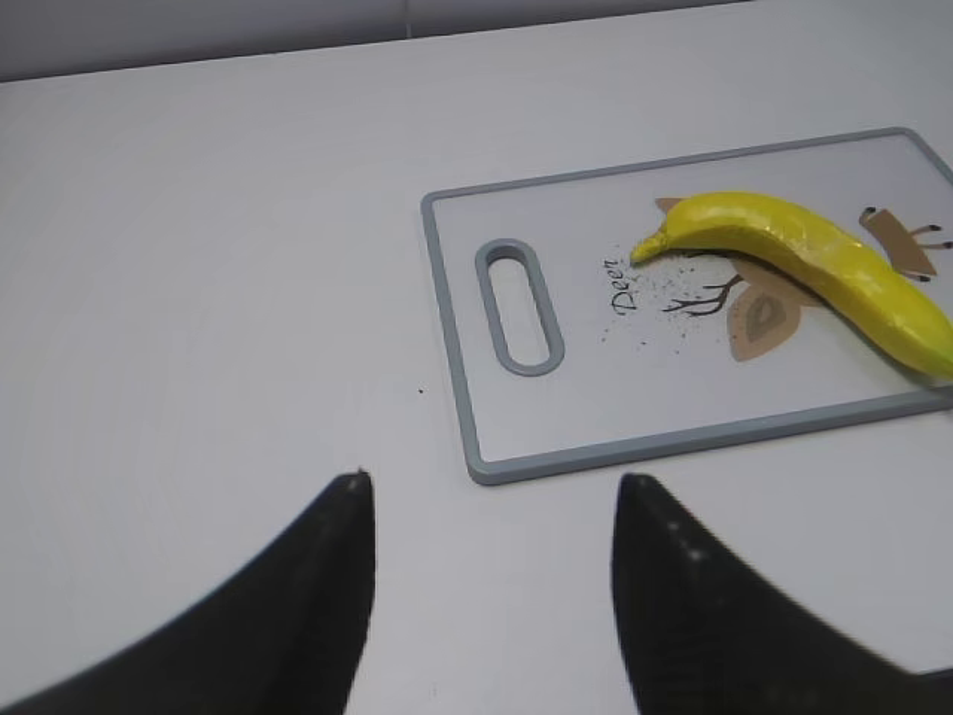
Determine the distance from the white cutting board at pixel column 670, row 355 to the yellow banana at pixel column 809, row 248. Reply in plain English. Approximately 4.1 inches.
